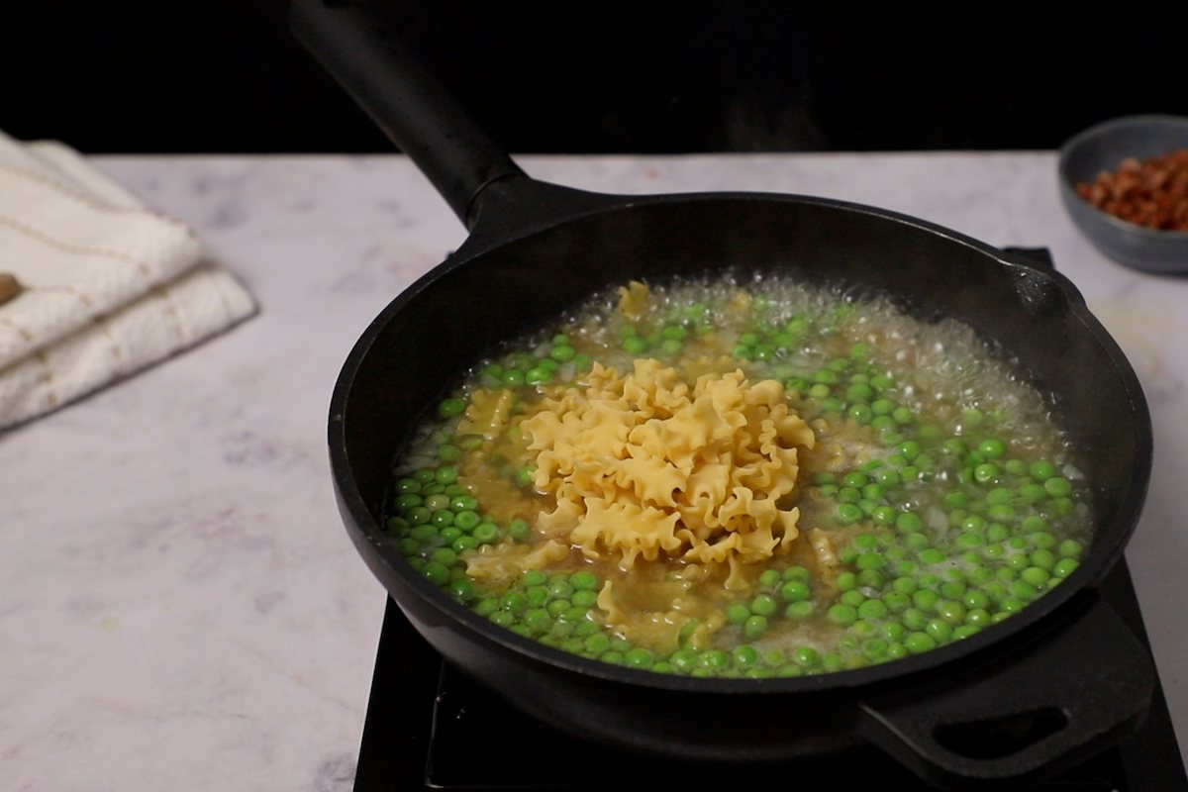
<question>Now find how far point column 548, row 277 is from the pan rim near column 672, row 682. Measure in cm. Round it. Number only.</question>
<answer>28</answer>
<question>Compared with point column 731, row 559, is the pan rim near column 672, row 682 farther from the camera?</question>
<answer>No.</answer>
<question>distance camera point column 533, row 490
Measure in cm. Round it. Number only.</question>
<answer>81</answer>
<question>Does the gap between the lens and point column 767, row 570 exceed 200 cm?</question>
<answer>No.</answer>
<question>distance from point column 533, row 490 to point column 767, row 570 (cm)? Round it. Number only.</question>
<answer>11</answer>
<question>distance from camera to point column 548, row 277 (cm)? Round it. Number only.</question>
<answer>88</answer>
